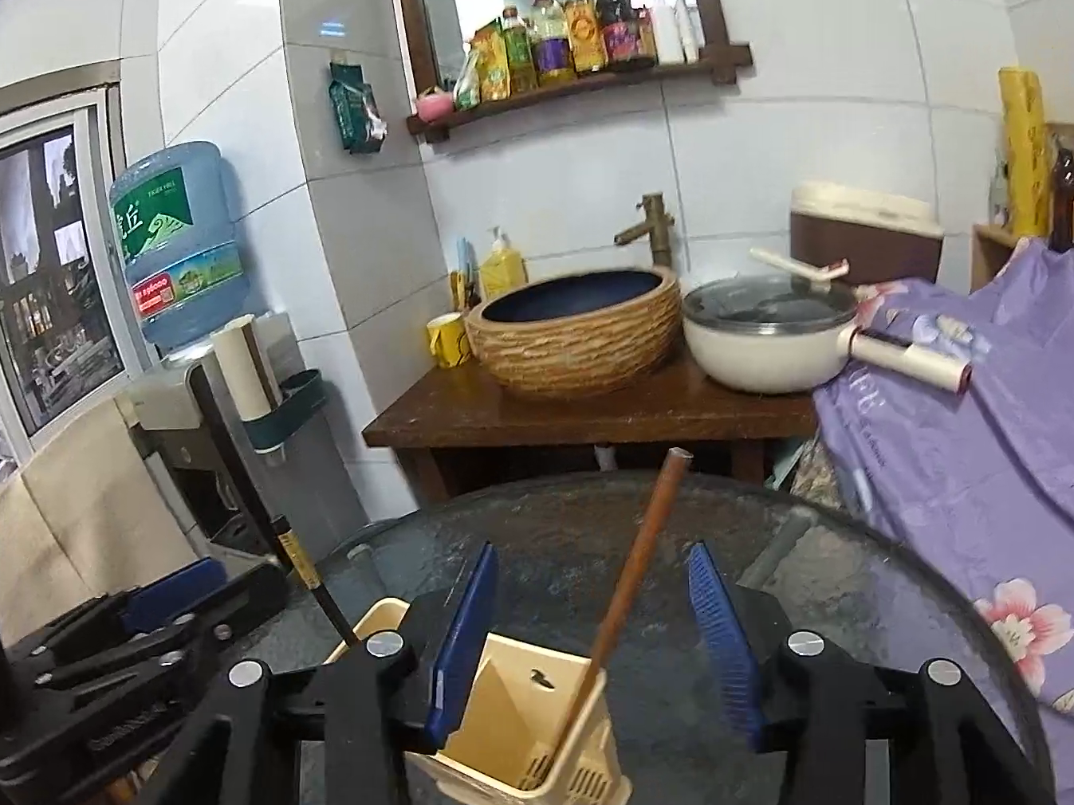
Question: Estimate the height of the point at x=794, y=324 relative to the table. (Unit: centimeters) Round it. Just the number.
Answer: 12

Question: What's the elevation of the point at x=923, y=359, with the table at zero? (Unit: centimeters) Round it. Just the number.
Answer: 9

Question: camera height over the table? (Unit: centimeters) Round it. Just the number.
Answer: 35

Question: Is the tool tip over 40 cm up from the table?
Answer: No.

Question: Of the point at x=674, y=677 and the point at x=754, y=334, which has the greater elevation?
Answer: point at x=754, y=334

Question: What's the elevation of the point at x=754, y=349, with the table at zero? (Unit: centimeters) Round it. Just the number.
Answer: 9

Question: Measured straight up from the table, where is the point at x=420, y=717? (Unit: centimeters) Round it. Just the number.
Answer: 28

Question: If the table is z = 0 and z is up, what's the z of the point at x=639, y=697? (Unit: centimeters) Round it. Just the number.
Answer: 0

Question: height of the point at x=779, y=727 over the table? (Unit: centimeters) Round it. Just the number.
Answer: 27

